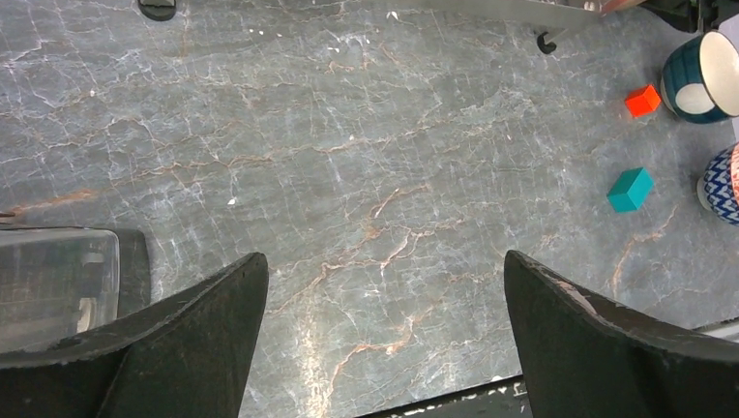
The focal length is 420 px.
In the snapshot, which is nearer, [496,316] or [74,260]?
[74,260]

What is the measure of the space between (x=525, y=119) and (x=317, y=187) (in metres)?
0.237

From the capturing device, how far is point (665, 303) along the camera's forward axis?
1.550ft

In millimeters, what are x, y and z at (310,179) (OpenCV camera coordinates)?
(-44, -22, 318)

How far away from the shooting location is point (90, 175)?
0.261m

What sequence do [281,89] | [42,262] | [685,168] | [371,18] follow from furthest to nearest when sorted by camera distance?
[685,168] → [371,18] → [281,89] → [42,262]

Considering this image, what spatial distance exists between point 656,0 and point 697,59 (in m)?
0.092

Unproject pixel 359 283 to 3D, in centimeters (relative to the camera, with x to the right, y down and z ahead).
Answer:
(-0.7, 5.7, 32.1)

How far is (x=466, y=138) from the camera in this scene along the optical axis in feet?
1.267

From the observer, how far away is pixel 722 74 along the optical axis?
503 mm

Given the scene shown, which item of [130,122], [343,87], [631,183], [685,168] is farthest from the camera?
[685,168]

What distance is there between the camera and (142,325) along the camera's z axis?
0.087 m

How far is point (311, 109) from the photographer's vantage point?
32.7cm

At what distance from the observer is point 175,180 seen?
28.0 centimetres

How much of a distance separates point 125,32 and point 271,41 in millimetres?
96

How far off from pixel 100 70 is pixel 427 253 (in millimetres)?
265

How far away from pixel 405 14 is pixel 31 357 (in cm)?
38.1

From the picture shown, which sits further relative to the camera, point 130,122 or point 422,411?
point 422,411

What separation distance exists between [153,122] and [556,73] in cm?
40.2

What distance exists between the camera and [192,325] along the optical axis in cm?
9.3

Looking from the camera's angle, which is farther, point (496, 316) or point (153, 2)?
point (496, 316)

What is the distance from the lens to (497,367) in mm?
361

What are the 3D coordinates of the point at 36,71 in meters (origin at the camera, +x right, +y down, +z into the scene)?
(-0.199, -0.083, 0.259)
